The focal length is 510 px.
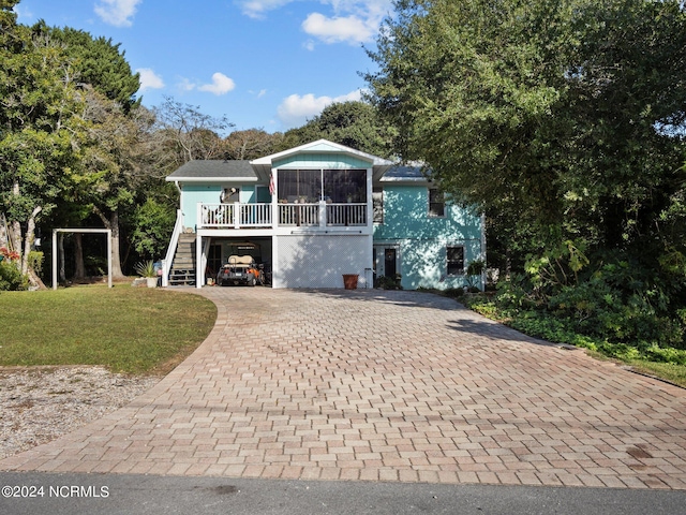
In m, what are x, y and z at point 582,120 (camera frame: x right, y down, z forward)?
(4.24, -2.42, 8.94)

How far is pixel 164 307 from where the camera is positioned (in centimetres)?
1166

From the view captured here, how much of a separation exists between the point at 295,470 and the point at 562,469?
6.36ft

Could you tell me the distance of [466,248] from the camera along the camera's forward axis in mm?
20969

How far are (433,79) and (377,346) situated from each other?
23.1ft

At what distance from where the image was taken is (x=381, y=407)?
16.7ft

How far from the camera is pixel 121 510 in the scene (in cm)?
309

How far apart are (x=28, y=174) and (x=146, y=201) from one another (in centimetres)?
1095

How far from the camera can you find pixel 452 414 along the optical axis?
4871 millimetres

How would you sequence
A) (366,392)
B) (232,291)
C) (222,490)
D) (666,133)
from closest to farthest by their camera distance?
(222,490) < (366,392) < (666,133) < (232,291)

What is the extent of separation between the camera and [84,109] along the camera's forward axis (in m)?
16.5

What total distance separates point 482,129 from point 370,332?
14.1ft

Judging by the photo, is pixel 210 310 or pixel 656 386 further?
pixel 210 310

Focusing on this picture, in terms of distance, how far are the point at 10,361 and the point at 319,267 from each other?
1181 cm

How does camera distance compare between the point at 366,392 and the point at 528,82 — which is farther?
the point at 528,82

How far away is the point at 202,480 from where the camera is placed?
3508mm

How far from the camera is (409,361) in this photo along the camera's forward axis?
6977 mm

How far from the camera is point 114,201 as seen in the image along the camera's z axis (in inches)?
904

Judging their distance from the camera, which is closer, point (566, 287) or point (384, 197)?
point (566, 287)

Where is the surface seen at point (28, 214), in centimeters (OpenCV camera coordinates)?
(-958, -132, 1539)

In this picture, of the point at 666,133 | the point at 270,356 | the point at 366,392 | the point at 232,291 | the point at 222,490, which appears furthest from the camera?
the point at 232,291

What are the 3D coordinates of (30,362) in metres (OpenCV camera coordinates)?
(-4.13, 1.38, 6.68)

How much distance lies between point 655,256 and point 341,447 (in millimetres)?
8114
